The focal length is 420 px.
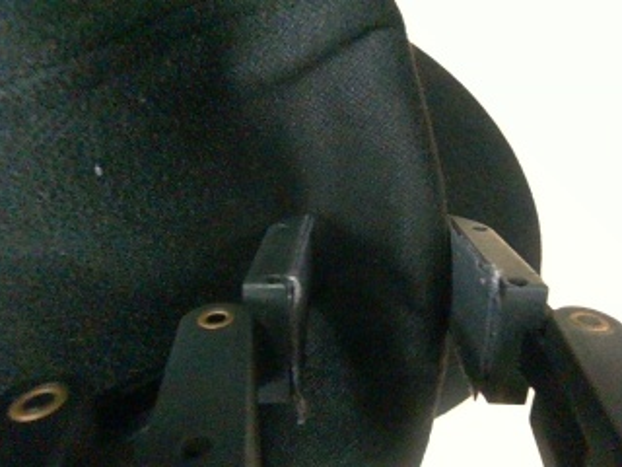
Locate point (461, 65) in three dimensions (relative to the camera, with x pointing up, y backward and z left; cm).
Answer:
(11.4, -28.1, -10.2)

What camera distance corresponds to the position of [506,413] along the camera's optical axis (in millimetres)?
298

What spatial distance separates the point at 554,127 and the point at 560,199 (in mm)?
50

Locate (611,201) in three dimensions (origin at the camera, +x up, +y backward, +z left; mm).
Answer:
(22, -282, -209)

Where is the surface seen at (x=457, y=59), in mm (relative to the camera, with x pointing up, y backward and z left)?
(118, -280, -100)

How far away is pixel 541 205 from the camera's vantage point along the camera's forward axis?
286 millimetres

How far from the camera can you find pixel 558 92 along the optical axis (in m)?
0.277

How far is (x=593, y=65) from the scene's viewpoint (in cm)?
27.3

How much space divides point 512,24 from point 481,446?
0.980 ft

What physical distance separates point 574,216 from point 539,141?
2.31 inches

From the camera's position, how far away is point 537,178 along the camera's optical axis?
284 millimetres

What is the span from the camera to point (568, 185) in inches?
11.13

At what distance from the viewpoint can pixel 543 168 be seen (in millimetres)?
283

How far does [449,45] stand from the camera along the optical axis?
28.0 centimetres

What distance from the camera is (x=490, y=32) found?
0.908 feet

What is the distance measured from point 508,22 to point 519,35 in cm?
1.2
